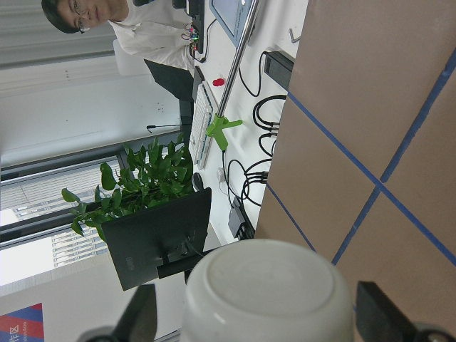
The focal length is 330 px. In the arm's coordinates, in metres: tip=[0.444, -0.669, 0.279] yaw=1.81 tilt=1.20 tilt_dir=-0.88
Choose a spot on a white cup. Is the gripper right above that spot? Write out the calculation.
White cup: at (255, 290)
Spot straight below the gripper: (253, 290)
Error right in the picture ≈ 0.006 m
Error up in the picture ≈ 0.009 m
Picture right, in the arm's axes = (cos(yaw), sin(yaw)) = (cos(1.81), sin(1.81)) = (-0.237, 0.972)
Picture up, in the arm's axes = (-sin(yaw), cos(yaw)) = (-0.972, -0.237)
Move = error right * picture right + error up * picture up = 0.006 * (-0.237, 0.972) + 0.009 * (-0.972, -0.237) = (-0.010, 0.004) m
Goal = tip + move = (0.444, -0.669) + (-0.010, 0.004) = (0.434, -0.665) m
Distance to move = sqrt((-0.010)^2 + 0.004^2) = 0.011 m
Lined up (within 0.02 m)? 0.011 < 0.02, so yes
